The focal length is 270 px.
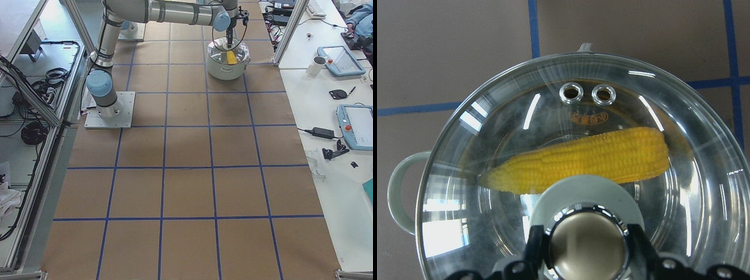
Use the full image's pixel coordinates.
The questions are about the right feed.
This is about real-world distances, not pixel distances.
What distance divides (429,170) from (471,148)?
1.43 inches

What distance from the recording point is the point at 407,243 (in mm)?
343

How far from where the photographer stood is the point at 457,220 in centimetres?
22.2

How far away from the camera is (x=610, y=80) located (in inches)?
8.55

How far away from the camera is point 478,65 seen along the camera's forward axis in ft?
1.12

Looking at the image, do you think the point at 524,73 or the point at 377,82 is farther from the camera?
the point at 377,82

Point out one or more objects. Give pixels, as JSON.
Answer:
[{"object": "glass", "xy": [598, 160]}]

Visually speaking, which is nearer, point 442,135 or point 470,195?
point 442,135

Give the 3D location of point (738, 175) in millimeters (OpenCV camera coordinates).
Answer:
(126, 27, 197)

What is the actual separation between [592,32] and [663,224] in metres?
0.23

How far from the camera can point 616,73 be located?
0.21 metres

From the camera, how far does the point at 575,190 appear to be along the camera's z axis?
0.16m

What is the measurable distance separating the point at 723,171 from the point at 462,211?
0.692 feet

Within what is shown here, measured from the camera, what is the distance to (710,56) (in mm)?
328

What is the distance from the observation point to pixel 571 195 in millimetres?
162

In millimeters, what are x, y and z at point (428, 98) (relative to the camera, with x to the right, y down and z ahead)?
(-177, -51, 344)

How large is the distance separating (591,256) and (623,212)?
0.113 feet

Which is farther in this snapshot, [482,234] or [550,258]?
[482,234]
